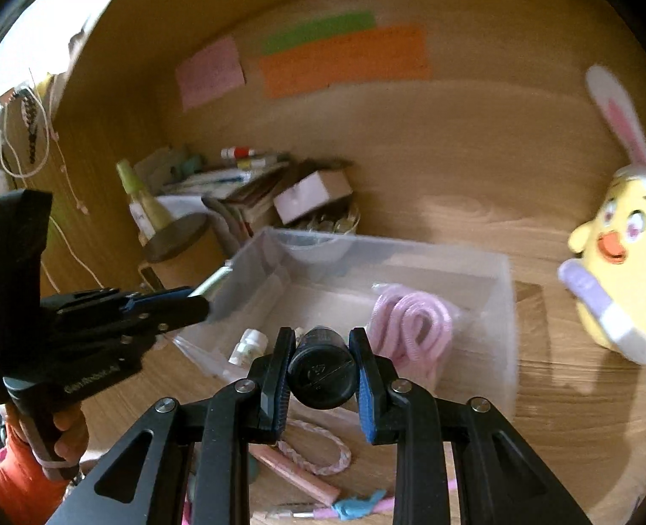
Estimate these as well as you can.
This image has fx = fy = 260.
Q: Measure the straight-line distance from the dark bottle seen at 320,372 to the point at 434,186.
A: 0.273 m
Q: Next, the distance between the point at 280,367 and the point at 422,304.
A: 0.168 m
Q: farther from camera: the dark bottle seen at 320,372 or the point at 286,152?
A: The point at 286,152
